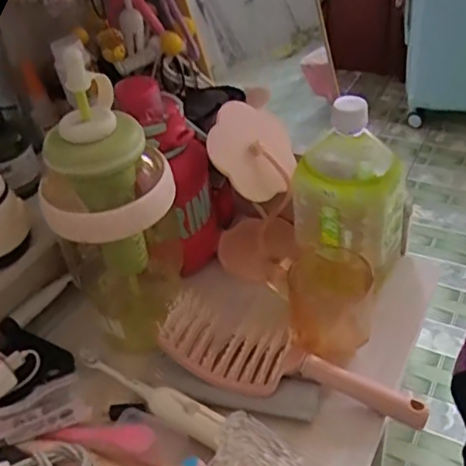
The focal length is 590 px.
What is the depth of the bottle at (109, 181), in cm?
50.8
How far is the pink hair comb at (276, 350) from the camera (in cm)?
51.7
